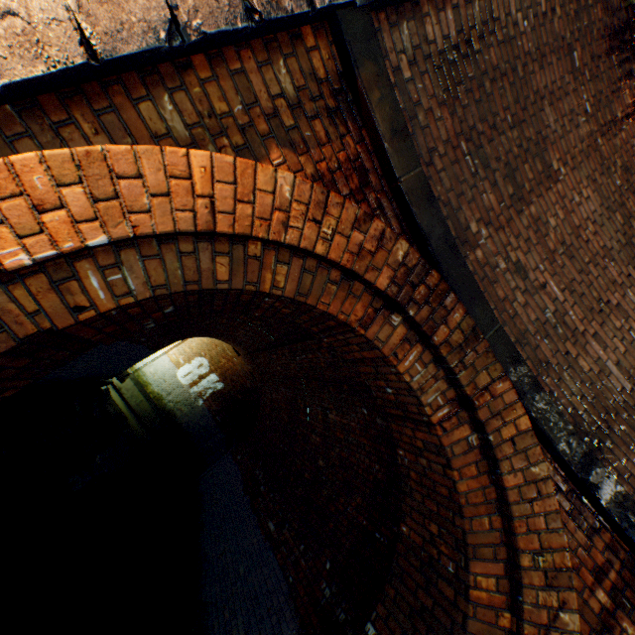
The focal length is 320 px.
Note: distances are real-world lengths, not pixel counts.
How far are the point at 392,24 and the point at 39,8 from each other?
82.7 inches

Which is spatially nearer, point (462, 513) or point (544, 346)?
point (462, 513)

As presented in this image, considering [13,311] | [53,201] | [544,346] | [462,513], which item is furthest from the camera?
[544,346]

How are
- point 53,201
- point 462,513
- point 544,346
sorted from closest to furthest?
point 53,201
point 462,513
point 544,346

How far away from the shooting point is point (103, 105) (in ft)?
4.88

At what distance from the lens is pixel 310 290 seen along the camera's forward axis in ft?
6.84

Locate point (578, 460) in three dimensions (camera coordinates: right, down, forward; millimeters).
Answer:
(2084, 1143, 2531)

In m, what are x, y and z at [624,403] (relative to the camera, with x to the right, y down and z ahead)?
(2.87, 0.80, 2.97)

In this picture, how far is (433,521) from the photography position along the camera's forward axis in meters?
2.58

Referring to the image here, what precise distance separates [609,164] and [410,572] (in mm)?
4842

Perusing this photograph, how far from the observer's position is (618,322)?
324 cm

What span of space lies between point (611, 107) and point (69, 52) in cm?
540

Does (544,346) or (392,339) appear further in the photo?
(544,346)

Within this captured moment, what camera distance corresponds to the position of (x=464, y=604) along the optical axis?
2174 millimetres

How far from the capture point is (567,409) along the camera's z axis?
277 centimetres

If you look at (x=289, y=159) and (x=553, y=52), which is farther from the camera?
(x=553, y=52)

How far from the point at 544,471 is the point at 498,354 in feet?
2.98

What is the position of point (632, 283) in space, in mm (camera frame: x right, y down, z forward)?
(3440, -374, 3467)

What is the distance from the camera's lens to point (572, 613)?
6.93 ft

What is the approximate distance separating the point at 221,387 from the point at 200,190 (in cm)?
1550

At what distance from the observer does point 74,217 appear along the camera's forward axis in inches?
54.2

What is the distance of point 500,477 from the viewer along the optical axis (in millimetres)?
2320

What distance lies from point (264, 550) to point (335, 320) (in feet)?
17.7
